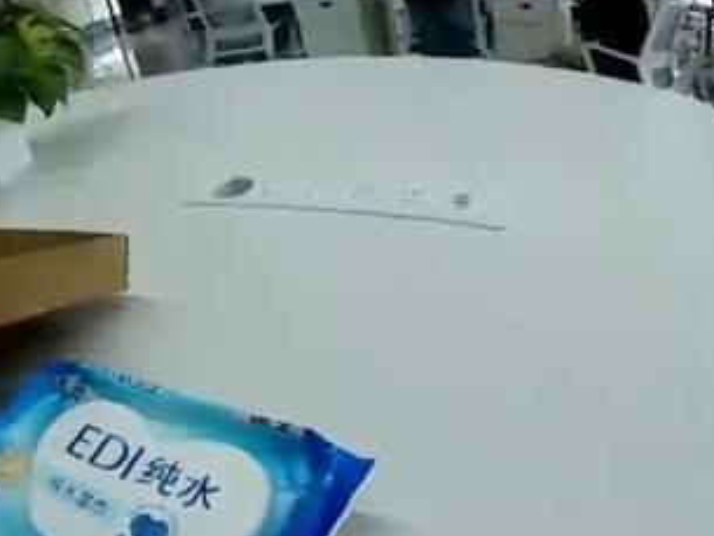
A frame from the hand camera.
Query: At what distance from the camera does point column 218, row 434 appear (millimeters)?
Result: about 189 millimeters
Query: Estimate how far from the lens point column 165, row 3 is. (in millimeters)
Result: about 4998 millimeters
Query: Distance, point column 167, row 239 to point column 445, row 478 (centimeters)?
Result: about 29.9 centimeters
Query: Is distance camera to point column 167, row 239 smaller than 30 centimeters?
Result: nope
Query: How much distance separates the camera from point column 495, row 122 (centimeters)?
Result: about 56.9 centimeters
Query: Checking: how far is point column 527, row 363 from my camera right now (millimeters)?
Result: about 261 millimeters
